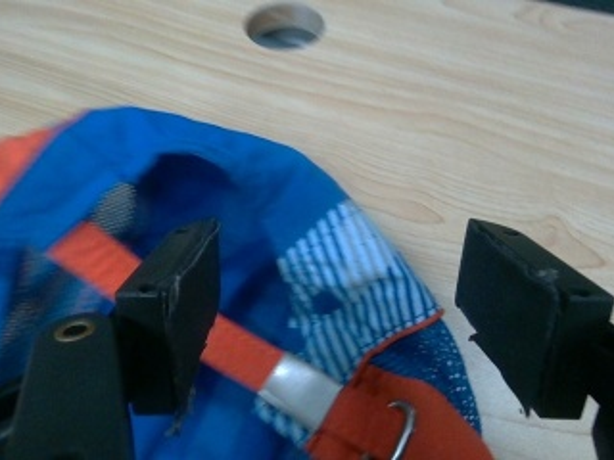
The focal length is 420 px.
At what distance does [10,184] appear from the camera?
11.8 centimetres

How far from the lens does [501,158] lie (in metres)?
0.204

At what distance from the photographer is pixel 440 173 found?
0.651 feet

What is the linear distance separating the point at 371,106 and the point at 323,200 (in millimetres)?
110

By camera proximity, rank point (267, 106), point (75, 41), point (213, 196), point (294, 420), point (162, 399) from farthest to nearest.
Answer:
point (75, 41) > point (267, 106) > point (213, 196) > point (294, 420) > point (162, 399)

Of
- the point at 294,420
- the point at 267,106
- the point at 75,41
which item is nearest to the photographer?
the point at 294,420

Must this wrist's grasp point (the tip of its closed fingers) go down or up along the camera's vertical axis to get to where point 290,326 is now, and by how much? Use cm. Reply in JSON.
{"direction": "down", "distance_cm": 2.3}

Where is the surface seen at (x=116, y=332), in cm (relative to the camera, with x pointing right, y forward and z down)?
(-2.9, 6.3, 1.6)

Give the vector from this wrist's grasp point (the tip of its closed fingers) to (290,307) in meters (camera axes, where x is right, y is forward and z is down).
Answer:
(-0.012, 0.022, 0.017)

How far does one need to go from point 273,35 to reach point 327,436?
0.765ft

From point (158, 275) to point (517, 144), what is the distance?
19.6 centimetres

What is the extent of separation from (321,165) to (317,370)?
10.7 cm

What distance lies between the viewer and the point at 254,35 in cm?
25.9

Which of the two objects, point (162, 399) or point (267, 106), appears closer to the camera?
point (162, 399)

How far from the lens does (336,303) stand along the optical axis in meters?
0.130

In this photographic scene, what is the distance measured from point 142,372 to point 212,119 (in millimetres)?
172

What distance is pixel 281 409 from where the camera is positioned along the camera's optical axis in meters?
0.119

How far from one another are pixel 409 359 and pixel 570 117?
172 mm

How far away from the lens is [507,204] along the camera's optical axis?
0.621 ft

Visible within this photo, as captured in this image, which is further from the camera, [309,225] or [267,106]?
[267,106]

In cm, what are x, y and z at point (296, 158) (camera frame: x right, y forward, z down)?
(-0.4, 14.0, -2.4)

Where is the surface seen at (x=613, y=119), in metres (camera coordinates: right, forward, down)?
(0.158, 0.217, -0.057)

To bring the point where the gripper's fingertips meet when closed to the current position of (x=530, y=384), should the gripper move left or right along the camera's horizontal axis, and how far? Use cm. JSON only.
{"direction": "right", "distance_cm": 3.4}

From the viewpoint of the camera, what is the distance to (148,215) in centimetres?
14.0

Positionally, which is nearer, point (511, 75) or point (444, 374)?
point (444, 374)

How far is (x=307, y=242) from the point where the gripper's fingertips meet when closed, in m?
0.018

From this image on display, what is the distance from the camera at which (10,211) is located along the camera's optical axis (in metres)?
0.117
